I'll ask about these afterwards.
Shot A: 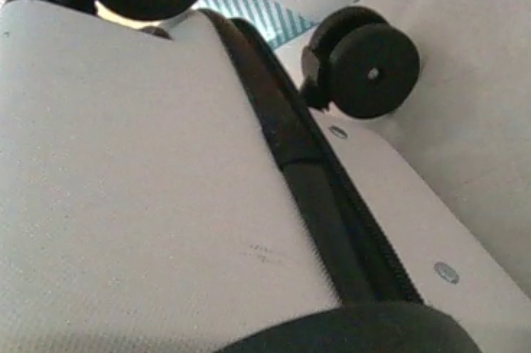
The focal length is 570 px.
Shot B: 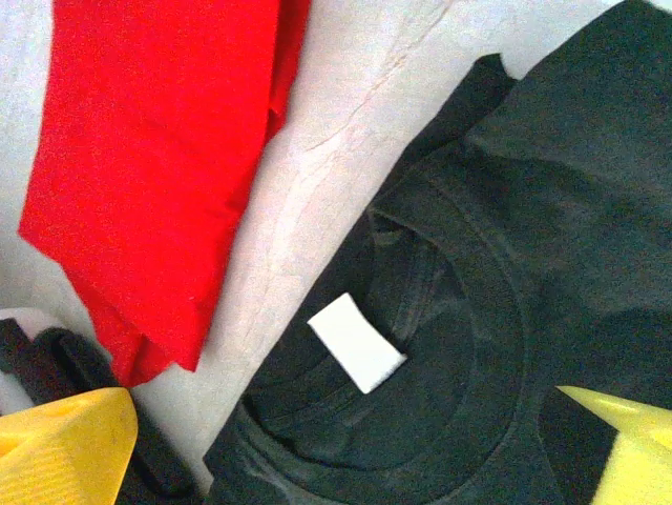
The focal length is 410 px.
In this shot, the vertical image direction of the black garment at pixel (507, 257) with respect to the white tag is up.
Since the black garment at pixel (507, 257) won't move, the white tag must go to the right in the image to meet it.
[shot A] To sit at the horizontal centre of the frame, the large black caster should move left.
